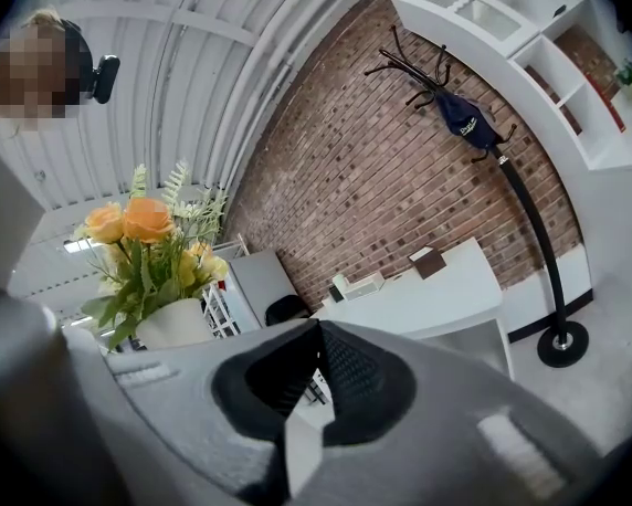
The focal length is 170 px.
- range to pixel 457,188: 72 centimeters
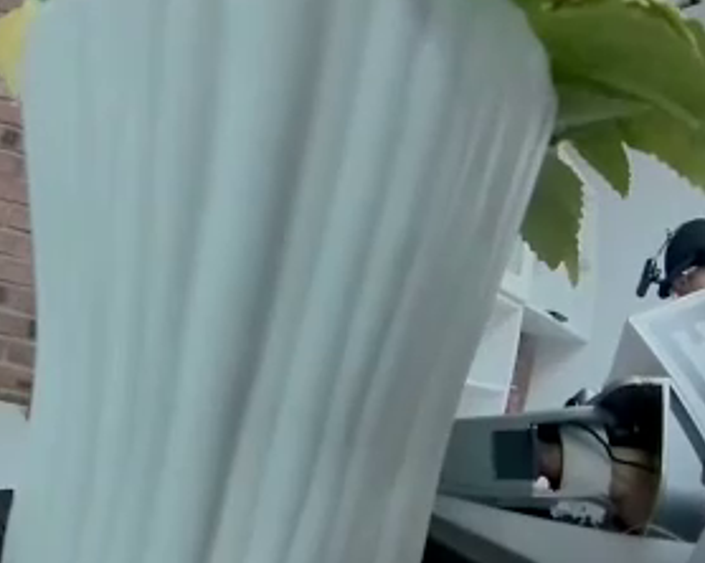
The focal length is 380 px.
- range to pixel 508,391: 126 centimeters
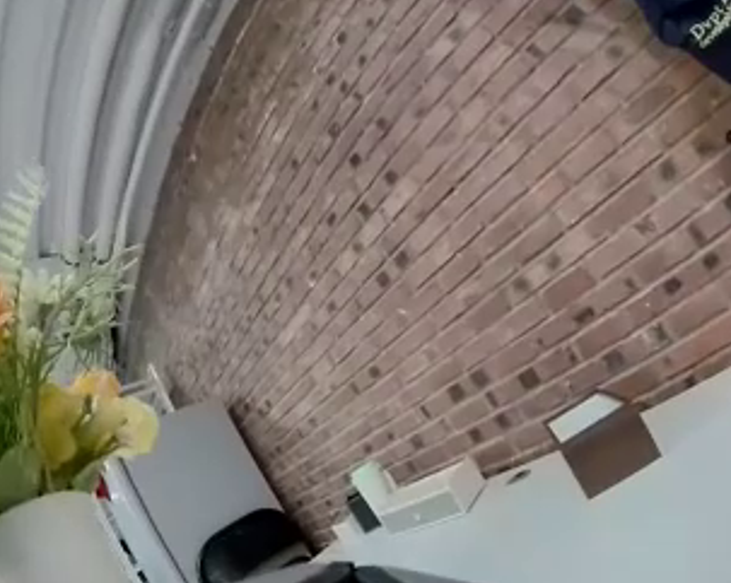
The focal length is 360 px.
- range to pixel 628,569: 28 centimeters
